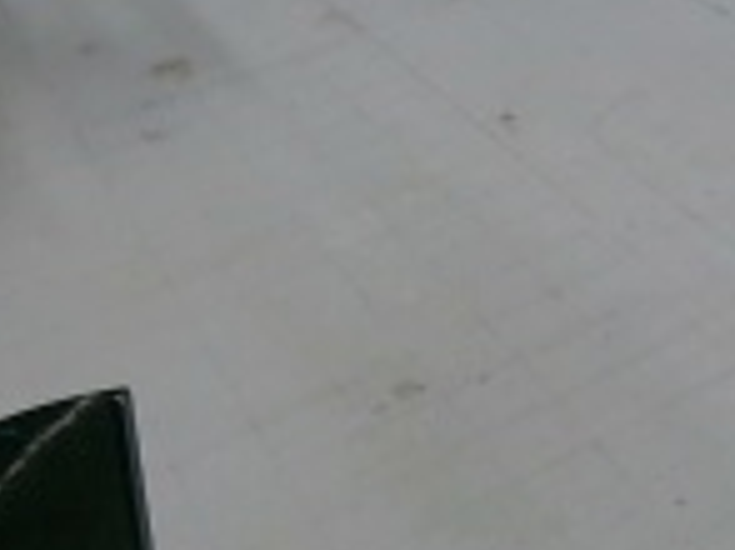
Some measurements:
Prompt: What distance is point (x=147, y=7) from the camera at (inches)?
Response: 21.4 in from the camera.

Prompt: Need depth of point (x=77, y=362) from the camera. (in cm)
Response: It's about 33.8 cm away.

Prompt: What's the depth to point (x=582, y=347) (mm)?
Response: Somewhere near 300 mm.

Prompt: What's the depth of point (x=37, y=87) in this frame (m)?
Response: Estimated at 0.493 m.

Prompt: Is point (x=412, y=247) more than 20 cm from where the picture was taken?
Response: yes

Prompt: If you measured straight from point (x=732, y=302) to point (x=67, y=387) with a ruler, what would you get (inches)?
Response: My estimate is 7.6 in.

